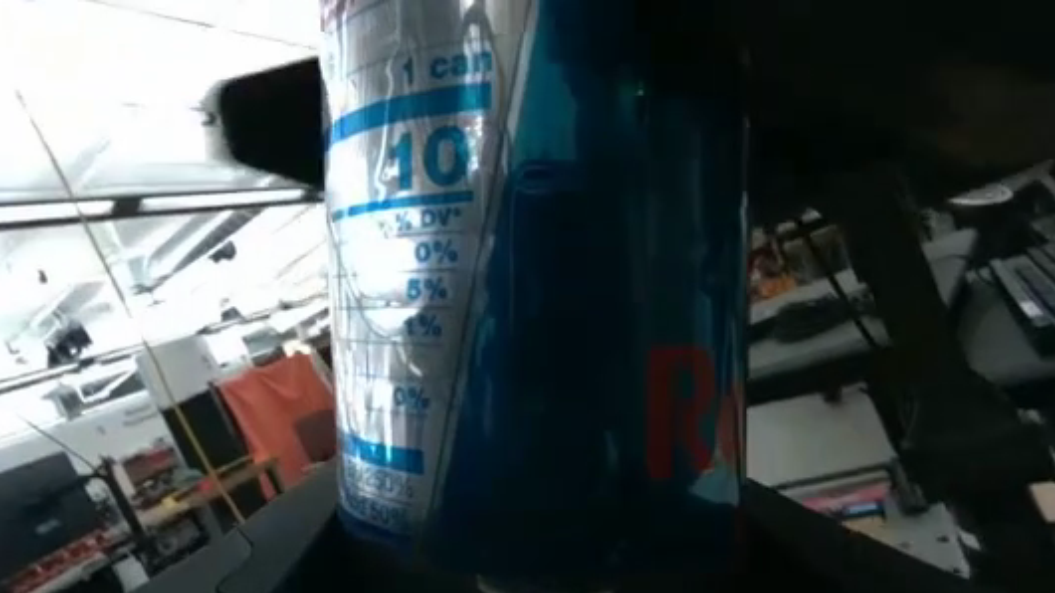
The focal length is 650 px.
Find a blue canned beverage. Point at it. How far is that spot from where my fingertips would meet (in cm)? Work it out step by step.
Where the fingertips would meet: pixel (525, 477), depth: about 11.0 cm
Blue canned beverage: pixel (536, 205), depth: about 6.2 cm
Ahead = object depth - fingertip depth = 6.2 - 11.0 = -4.8 cm
Right of the fingertips: about -0.3 cm
Down from the fingertips: about -3.4 cm
Distance = sqrt(ahead^2 + right^2 + down^2) = sqrt((-4.8)^2 + (-0.3)^2 + (-3.4)^2) = 5.9 cm
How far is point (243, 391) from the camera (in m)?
5.211
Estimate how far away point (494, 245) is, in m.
0.063
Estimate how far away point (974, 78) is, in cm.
6.1
